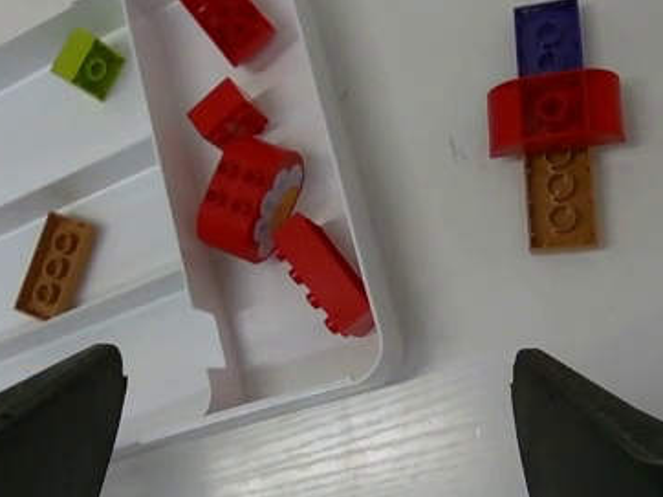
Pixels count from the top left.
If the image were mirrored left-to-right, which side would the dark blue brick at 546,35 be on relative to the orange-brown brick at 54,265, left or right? left
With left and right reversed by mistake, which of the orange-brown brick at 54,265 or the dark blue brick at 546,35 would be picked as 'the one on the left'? the dark blue brick
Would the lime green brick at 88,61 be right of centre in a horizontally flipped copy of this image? yes
